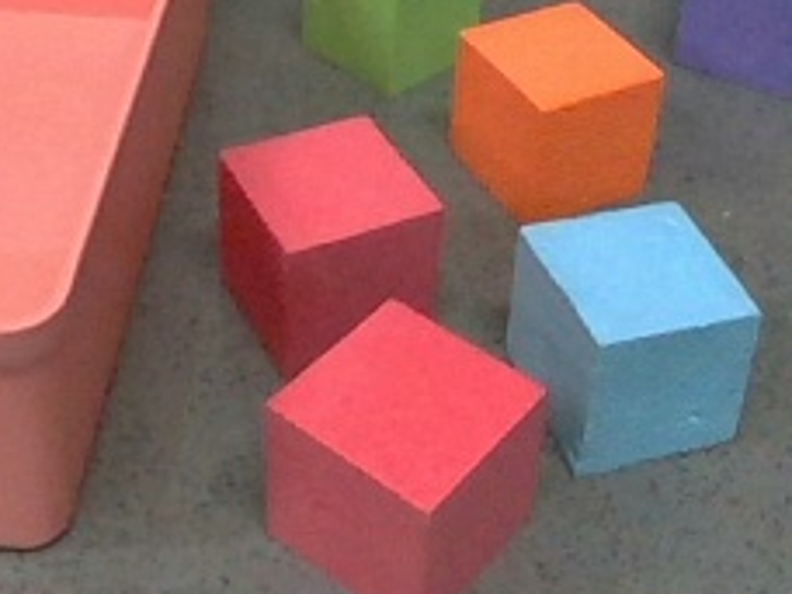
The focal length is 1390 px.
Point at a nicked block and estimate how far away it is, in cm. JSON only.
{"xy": [408, 435], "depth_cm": 38.3}
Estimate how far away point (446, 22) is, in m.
0.638
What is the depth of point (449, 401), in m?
0.395
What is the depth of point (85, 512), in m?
0.427
